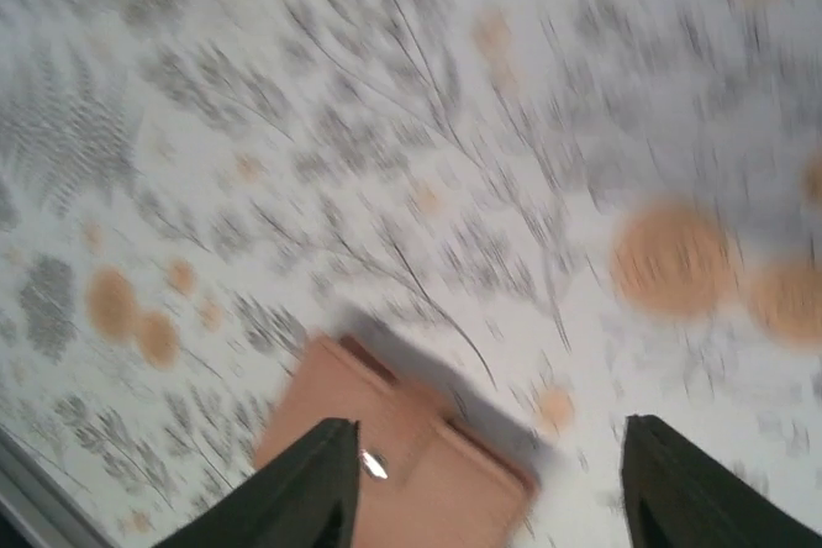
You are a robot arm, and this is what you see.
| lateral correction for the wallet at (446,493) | left |
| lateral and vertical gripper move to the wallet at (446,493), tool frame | left 0.02 meters, down 0.09 meters |
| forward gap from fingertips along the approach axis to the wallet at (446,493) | 0.06 meters |
